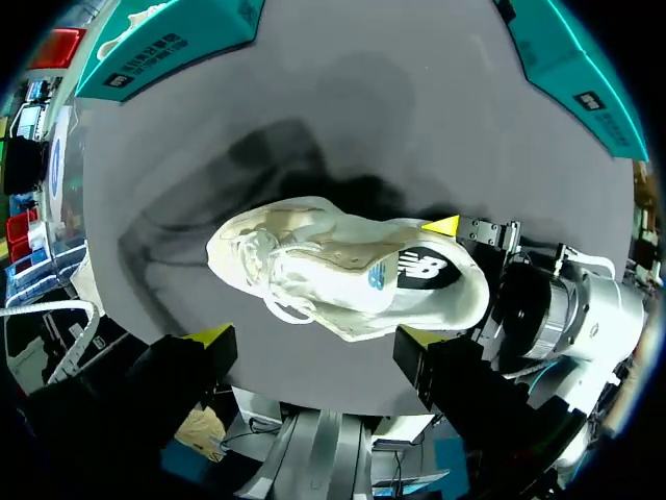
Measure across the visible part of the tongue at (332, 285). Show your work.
Actual span ≈ 9.5 cm
Edge pixels: (285, 288), (397, 282)
Span in the image = √((397 − 285)² + (288 − 282)²) = 112 px
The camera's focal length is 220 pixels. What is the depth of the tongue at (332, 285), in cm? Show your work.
Depth = focal length × actual span ÷ span in the image = 220 × 9.5 ÷ 112 = 18.7 cm
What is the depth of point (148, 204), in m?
0.289
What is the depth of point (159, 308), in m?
0.352
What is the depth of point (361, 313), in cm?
19.2
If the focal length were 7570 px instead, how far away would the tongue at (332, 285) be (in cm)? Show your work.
Depth = focal length × actual span ÷ span in the image = 7570 × 9.5 ÷ 112 = 642.1 cm
